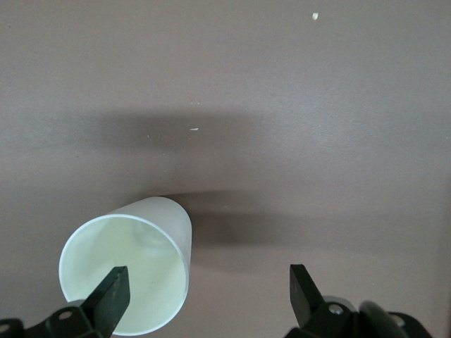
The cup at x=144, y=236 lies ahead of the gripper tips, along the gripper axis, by 7.3 cm.
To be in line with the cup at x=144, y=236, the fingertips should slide 6.0 cm to the left.
